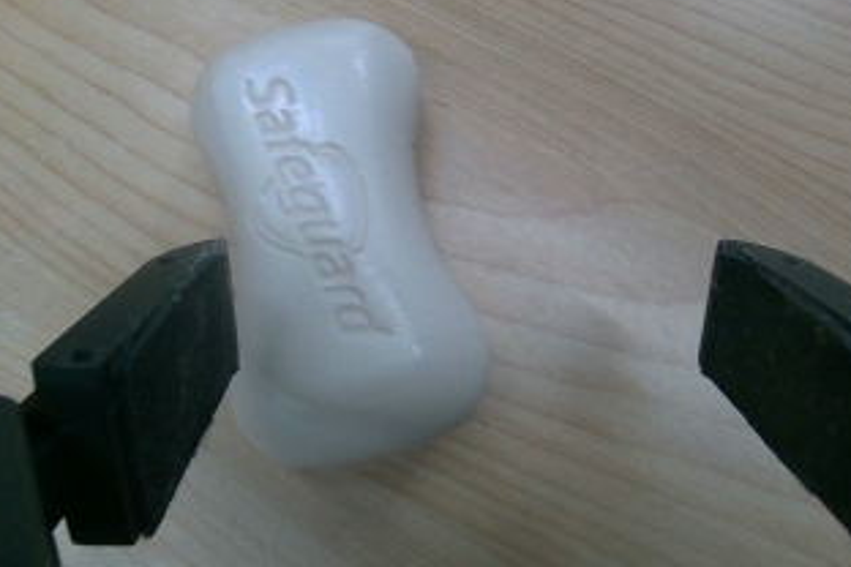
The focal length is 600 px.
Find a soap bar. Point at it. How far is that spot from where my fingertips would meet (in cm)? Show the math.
Where the fingertips would meet: at (468, 273), depth ≈ 11.2 cm
Soap bar: at (342, 241), depth ≈ 11.0 cm
Forward = object depth − fingertip depth = 11.0 − 11.2 = -0.2 cm
Right of the fingertips ≈ -2.4 cm
Down from the fingertips ≈ -0.6 cm
Distance = √(forward² + right² + down²) = √((-0.2)² + (-2.4)² + (-0.6)²) = 2.5 cm
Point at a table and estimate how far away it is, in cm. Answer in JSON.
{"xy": [729, 77], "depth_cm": 14.4}
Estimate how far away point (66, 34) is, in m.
0.161
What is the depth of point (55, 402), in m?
0.062
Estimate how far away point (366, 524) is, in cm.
12.5
